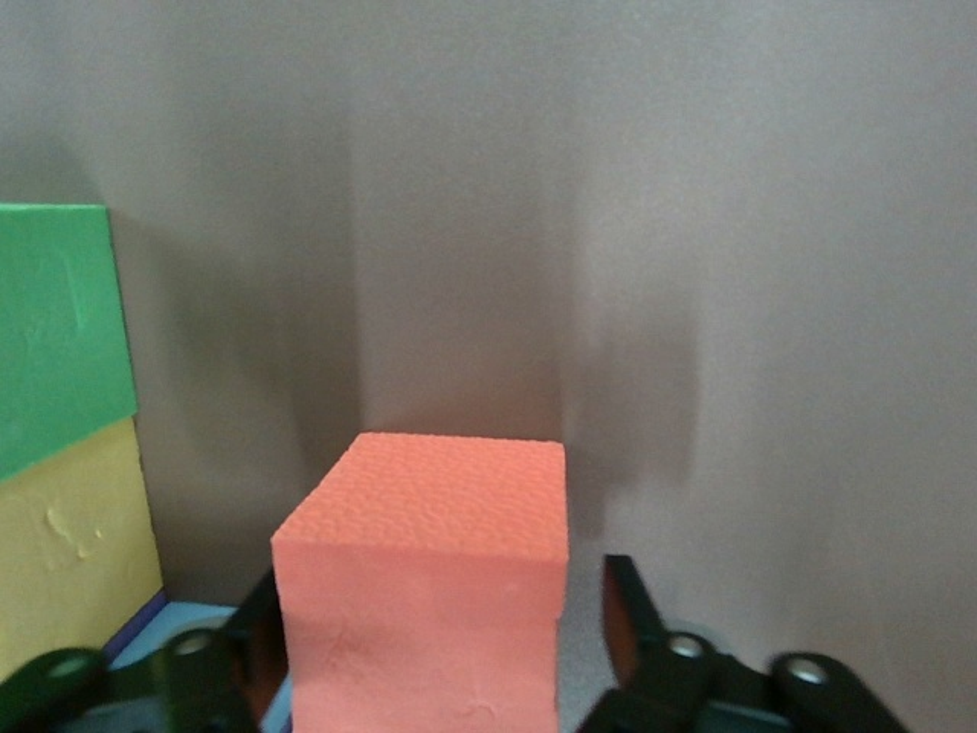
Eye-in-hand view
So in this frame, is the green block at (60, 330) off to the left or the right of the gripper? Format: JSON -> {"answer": "left"}
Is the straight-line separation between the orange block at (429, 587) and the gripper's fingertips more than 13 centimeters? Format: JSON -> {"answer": false}
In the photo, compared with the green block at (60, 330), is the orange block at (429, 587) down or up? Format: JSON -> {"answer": "down"}
